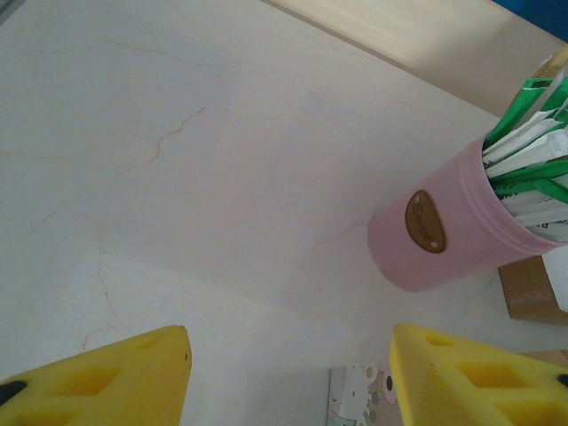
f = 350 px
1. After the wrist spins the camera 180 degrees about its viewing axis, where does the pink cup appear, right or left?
Left.
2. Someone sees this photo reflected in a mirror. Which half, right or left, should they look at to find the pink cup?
Left.
